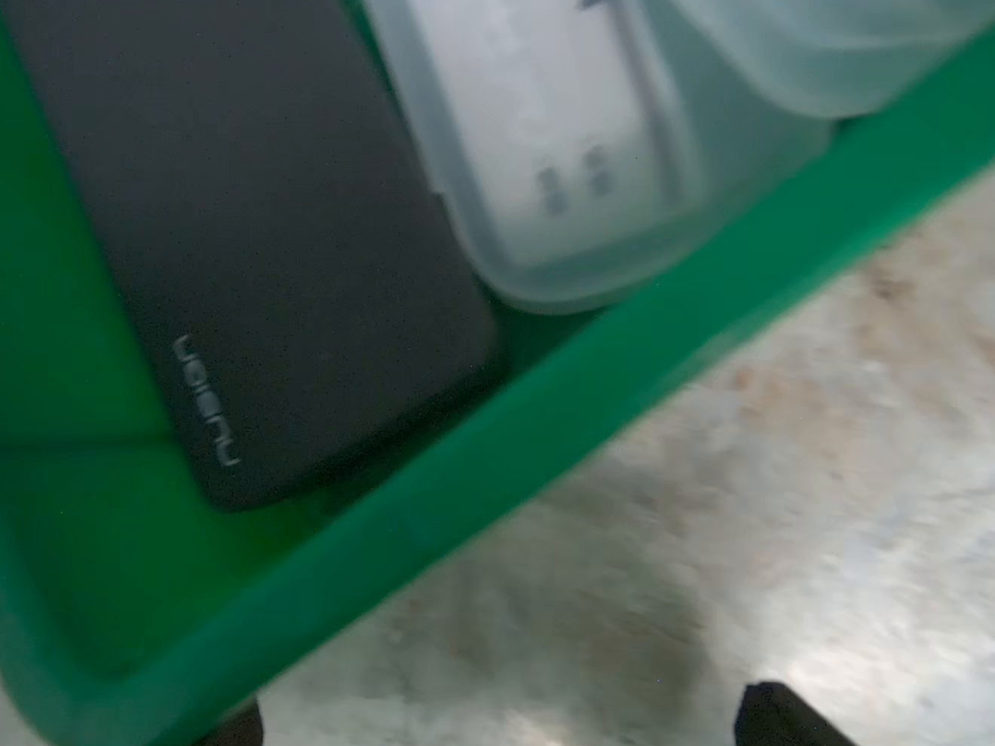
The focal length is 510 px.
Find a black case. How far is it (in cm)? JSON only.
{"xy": [307, 307], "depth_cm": 10.5}
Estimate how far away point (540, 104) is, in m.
0.10
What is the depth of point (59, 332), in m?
0.10
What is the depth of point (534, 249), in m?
0.11
